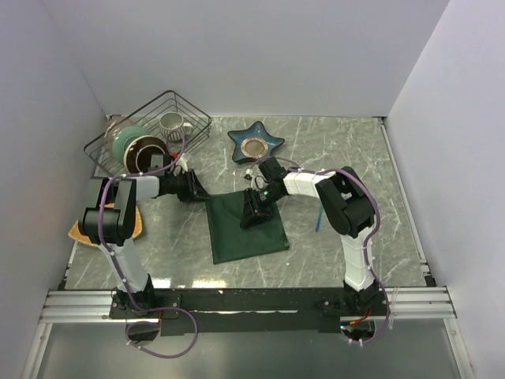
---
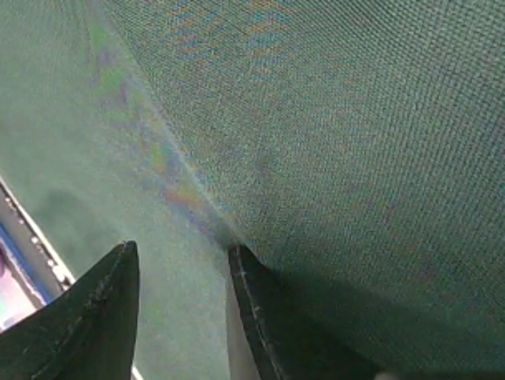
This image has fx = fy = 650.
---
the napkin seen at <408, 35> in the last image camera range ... 81 millimeters
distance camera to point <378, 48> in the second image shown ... 85 millimeters
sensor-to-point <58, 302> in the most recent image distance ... 104 millimeters
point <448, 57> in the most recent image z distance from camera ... 78 millimeters
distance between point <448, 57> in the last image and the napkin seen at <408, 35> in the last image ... 6 millimeters
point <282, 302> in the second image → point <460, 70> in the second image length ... 48 millimeters
